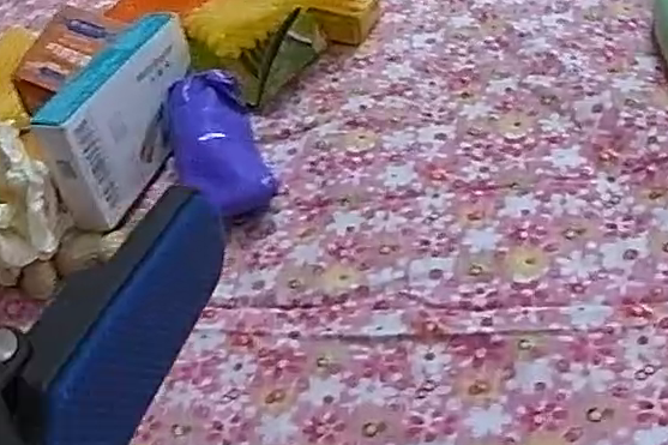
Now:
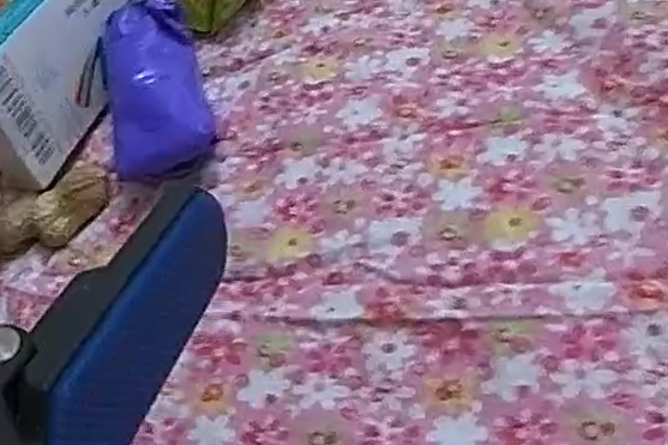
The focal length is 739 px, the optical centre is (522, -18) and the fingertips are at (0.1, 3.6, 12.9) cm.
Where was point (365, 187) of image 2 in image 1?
[405, 234]
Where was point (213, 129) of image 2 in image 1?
[271, 185]
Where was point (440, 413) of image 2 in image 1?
[473, 405]
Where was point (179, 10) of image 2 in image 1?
[236, 84]
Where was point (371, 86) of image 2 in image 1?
[406, 155]
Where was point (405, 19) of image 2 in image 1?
[433, 102]
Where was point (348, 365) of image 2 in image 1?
[395, 371]
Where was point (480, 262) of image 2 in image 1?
[502, 290]
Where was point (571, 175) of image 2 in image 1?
[575, 226]
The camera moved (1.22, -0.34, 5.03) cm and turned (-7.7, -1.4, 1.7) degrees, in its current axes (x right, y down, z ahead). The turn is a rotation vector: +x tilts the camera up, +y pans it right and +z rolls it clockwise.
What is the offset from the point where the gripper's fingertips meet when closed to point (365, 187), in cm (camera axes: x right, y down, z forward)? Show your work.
Same point in image 1: (405, 234)
Lens distortion: noticeable, but triangulation still works here
With the camera's turn undone = (405, 234) rotated by (7.7, 1.4, -1.7) degrees = (433, 130)
Disparity in x = 433 - 365 = 68 px
Pixels from centre = 433 - 522 = -89 px
Depth = (focal length * move right - pixels from centre * move ahead) / disparity = (739 * 1.22 - (-89) * 5.03) / 68 = (901.58 - (-447.67)) / 68 = 1349.25 / 68 = 19.8 cm
Right of the camera ≈ -4.4 cm
Down from the camera ≈ 5.8 cm
From the fingertips = (right, down, depth) - fingertips = (-4.4, 5.8, 19.8) - (0.1, 3.6, 12.9) = (-4.5, 2.2, 6.9) cm
Between the fingers? no
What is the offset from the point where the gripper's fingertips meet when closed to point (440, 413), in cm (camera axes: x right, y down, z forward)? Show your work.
Same point in image 1: (473, 405)
Lens distortion: noticeable, but triangulation still works here
With the camera's turn undone = (473, 405) rotated by (7.7, 1.4, -1.7) degrees = (504, 282)
Disparity in y = 282 - 413 = -131 px
Pixels from centre = 282 - (-18) = 300 px
Depth = (focal length * move down - pixels from centre * move ahead) / disparity = (739 * (-0.34) - 300 * 5.03) / (-131) = (-251.26 - 1509) / (-131) = -1760.26 / (-131) = 13.4 cm
Right of the camera ≈ -1.7 cm
Down from the camera ≈ 9.0 cm
From the fingertips = (right, down, depth) - fingertips = (-1.7, 9.0, 13.4) - (0.1, 3.6, 12.9) = (-1.8, 5.4, 0.5) cm
Between the fingers? no
